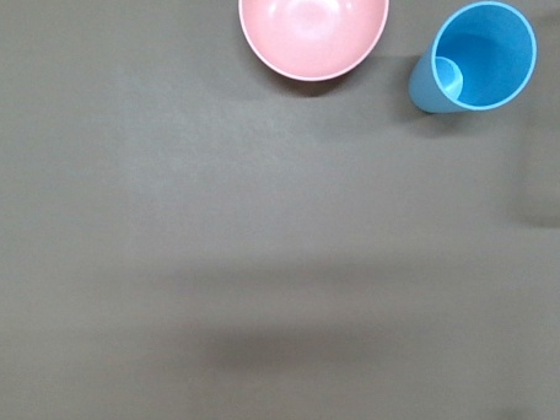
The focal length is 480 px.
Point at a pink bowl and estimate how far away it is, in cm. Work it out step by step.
Position in the image: (312, 22)
Endpoints: (242, 25), (383, 25)
Span in the image = 383 - 242 = 141 px
Real span ≈ 13.0 cm
Distance from the camera = focal length · real span / span in the image = 480 · 13.0 / 141 = 44.3 cm
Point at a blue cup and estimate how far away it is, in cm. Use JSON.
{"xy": [478, 62], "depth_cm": 44.4}
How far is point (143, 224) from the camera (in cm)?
51.6
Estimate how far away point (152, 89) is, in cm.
49.3
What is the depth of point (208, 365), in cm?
53.9
